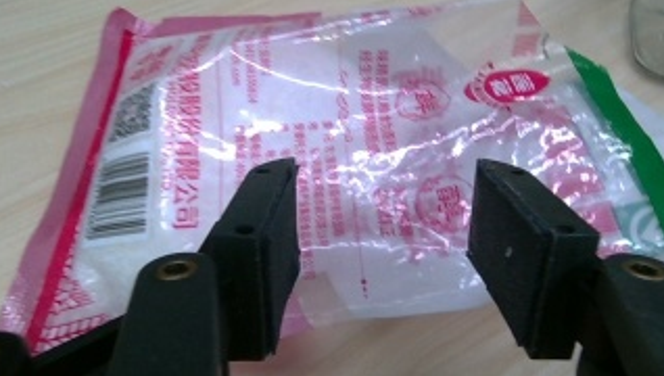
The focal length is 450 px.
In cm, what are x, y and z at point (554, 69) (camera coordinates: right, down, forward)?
(8.0, -4.2, 15.8)

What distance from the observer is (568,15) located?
25.2 centimetres

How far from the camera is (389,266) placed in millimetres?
135

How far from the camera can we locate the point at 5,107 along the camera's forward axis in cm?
21.3

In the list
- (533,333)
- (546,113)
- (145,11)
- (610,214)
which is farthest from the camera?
(145,11)

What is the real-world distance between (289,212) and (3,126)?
18.0 cm

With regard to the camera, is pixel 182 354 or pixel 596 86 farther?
pixel 596 86

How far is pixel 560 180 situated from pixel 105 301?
5.82 inches

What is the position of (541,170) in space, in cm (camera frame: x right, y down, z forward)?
(6.6, -0.6, 13.9)

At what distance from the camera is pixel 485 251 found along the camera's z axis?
0.098 meters

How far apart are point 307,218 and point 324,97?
0.046 meters

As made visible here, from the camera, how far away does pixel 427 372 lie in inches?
6.01

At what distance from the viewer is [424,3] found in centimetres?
25.6

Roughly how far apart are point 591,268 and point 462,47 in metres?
0.118

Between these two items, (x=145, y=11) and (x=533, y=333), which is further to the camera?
(x=145, y=11)

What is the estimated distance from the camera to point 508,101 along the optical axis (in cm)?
15.7

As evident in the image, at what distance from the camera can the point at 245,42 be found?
0.552 ft

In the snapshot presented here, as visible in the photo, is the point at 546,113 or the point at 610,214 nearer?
the point at 610,214

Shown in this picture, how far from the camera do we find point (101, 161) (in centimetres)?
16.3

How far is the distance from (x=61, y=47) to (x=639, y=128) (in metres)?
0.258

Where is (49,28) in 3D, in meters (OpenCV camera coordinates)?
(-0.145, -0.082, 0.242)

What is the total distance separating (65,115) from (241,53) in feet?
0.327

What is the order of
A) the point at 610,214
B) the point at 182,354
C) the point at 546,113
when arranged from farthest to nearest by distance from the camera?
the point at 546,113
the point at 610,214
the point at 182,354
